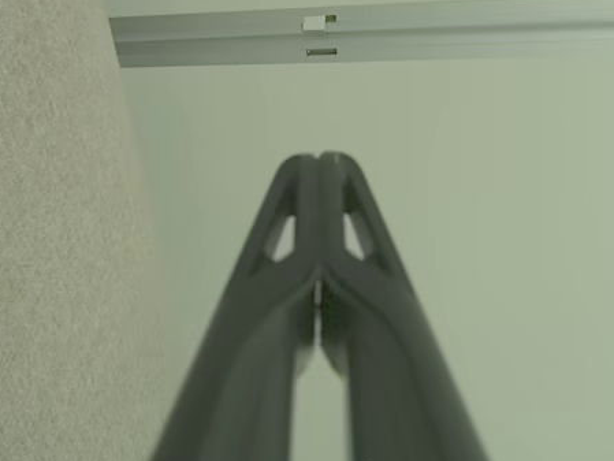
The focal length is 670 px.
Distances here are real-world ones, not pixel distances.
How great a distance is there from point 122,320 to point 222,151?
405 mm

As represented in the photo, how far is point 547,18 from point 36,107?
527 mm

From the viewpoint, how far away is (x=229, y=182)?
2.641 feet

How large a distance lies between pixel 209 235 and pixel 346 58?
294 millimetres

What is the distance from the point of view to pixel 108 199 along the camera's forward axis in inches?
15.01

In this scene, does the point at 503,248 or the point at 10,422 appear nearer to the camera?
the point at 10,422

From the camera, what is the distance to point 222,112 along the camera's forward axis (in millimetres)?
750

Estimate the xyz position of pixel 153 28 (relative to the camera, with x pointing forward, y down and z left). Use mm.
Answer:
(696, -215, 162)

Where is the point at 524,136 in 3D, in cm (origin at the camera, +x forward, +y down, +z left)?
(73.2, -10.3, -24.0)

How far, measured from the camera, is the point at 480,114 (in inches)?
28.35

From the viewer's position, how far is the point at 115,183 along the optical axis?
39.2 cm

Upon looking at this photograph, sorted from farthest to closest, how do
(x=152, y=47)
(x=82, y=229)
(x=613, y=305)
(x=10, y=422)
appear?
(x=613, y=305) > (x=152, y=47) > (x=82, y=229) > (x=10, y=422)

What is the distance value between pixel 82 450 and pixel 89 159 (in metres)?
0.144

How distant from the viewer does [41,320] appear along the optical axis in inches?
11.52

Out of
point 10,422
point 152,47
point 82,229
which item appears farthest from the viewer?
point 152,47

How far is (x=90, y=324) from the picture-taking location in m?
0.347

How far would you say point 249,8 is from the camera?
0.676m

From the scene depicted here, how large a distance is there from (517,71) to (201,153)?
14.32 inches

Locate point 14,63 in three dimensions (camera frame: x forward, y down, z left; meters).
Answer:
(0.266, -0.068, 0.119)

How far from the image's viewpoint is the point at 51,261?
0.301 metres

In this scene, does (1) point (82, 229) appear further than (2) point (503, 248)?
No

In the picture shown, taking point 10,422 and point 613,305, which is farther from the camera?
point 613,305

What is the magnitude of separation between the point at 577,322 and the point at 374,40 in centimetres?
47.2
